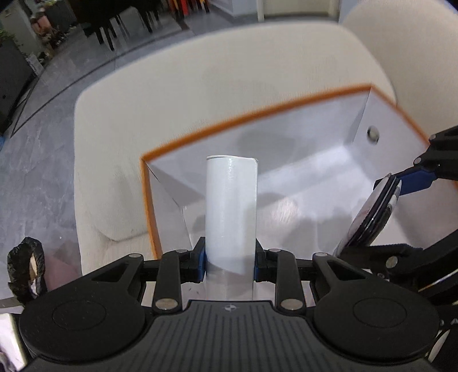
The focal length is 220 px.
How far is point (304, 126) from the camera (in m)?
0.236
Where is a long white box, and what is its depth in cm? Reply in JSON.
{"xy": [231, 211], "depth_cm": 11.3}
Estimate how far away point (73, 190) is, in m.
0.771
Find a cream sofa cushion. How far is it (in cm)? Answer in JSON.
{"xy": [177, 77], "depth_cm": 27.6}
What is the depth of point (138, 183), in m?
0.258
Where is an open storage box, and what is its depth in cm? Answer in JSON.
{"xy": [246, 117], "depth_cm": 20.2}
